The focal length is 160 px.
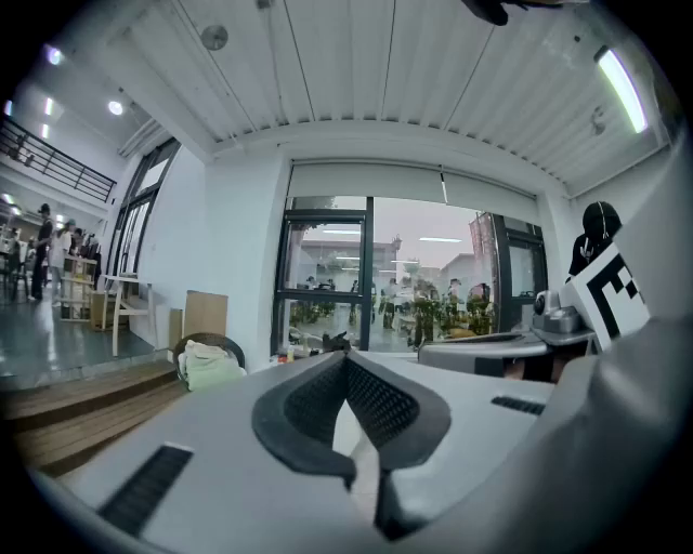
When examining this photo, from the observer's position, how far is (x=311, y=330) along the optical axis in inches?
64.95

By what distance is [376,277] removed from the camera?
5.387 feet

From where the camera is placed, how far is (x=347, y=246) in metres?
1.672

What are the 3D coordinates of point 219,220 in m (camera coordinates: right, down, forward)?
(-1.348, -0.566, 1.457)

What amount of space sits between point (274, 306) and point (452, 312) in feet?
6.205

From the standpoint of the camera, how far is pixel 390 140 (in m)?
1.426

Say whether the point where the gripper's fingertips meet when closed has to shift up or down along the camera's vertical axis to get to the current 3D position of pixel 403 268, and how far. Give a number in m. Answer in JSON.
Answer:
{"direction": "up", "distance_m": 0.094}

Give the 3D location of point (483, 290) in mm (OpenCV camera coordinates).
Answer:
(1637, 211, 1588)

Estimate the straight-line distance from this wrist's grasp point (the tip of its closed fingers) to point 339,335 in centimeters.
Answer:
162.7

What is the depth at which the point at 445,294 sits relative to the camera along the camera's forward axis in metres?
1.601

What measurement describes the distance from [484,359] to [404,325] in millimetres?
1659

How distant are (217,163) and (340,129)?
166.5cm

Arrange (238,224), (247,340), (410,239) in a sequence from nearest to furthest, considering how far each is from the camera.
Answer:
1. (247,340)
2. (238,224)
3. (410,239)

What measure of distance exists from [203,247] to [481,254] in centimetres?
319.8

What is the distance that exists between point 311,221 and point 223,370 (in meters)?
1.548

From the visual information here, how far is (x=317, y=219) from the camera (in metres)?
1.670

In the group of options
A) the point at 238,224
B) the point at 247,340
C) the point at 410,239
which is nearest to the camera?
the point at 247,340

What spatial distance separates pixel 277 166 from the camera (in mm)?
1501

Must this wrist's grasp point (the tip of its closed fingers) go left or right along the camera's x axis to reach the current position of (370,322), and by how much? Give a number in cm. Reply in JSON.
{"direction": "right", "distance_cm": 24.9}

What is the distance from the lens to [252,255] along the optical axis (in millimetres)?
1367

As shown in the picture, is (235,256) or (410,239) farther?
(410,239)

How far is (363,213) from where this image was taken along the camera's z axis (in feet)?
5.388

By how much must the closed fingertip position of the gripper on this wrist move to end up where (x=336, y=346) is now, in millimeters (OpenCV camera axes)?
(-87, 617, 1287)

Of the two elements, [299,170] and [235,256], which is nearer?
[235,256]

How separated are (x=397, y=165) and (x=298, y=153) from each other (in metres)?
1.171

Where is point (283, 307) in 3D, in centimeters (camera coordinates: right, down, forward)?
(-66.9, 38.1, 168.5)

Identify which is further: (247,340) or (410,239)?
(410,239)
